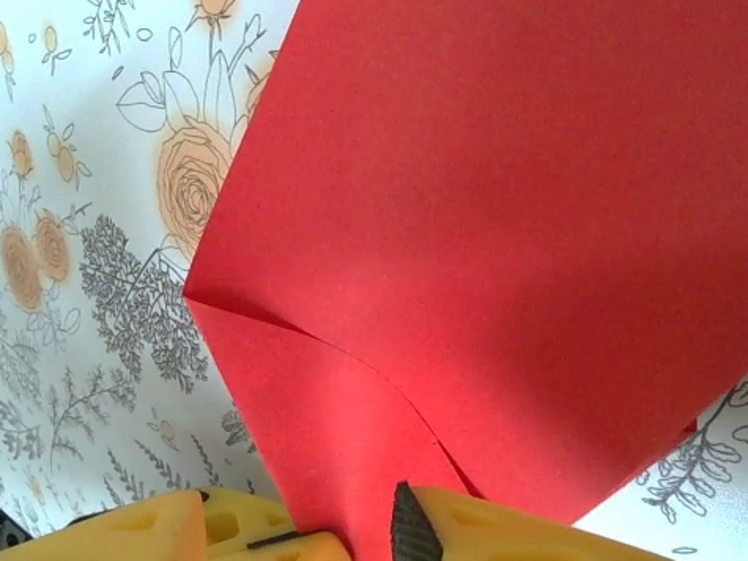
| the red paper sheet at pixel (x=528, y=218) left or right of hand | right |
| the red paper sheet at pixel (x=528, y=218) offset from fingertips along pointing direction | 2.8 cm |
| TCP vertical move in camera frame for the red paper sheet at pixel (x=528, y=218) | up |
